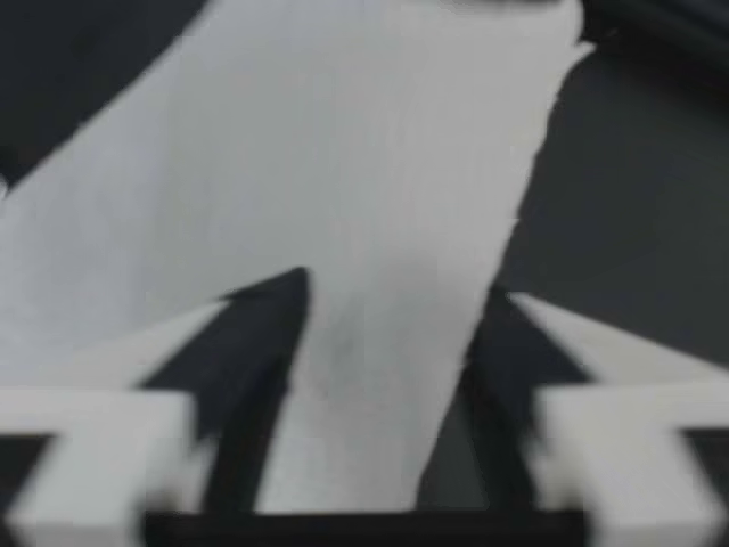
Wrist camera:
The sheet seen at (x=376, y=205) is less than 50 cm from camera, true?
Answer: yes
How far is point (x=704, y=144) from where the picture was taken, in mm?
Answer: 248 mm
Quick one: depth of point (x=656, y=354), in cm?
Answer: 7.6 cm
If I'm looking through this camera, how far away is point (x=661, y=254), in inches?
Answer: 9.1 in
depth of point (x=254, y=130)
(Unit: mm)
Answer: 199 mm
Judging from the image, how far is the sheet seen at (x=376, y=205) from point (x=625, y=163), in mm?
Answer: 93 mm
